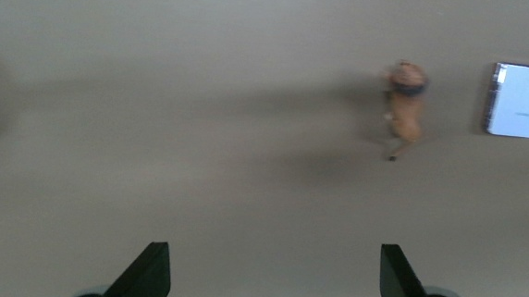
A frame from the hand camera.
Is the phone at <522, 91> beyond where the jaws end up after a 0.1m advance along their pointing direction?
Yes.
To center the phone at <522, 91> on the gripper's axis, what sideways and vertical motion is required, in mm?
278mm right, 69mm up.
